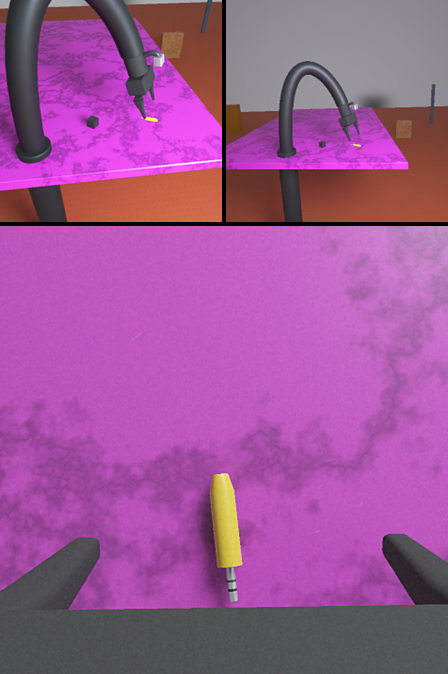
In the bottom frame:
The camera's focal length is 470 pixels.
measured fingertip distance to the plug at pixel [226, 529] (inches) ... 1.6
